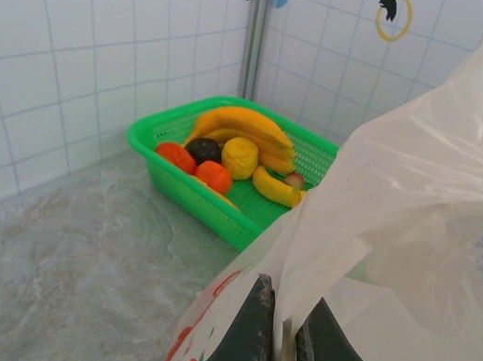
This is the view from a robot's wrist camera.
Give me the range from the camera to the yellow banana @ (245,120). 24.8 inches
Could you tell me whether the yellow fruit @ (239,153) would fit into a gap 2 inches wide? no
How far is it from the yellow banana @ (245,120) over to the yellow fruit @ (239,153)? 2.3 inches
